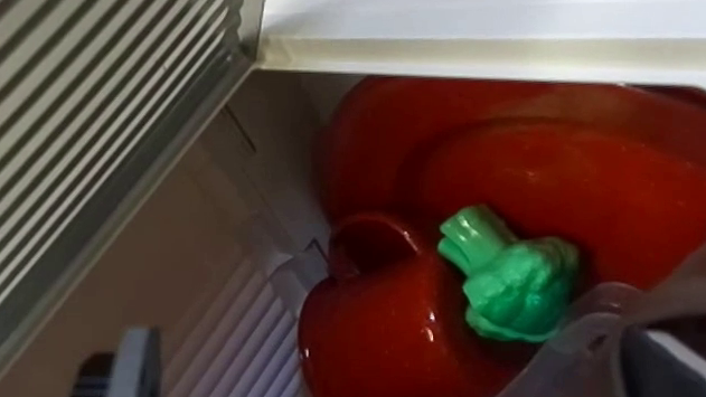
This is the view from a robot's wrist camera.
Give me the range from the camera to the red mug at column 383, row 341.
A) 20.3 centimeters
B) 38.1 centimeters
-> B) 38.1 centimeters
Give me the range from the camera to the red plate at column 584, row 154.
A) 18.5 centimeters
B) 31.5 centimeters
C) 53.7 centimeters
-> B) 31.5 centimeters
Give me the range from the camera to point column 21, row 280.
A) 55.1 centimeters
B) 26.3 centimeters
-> B) 26.3 centimeters
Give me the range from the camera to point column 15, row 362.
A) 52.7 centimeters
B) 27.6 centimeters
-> B) 27.6 centimeters
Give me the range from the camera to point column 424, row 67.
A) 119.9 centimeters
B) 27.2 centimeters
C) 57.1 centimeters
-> B) 27.2 centimeters
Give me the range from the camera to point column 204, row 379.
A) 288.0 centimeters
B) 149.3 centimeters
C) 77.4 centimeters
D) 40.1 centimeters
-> D) 40.1 centimeters
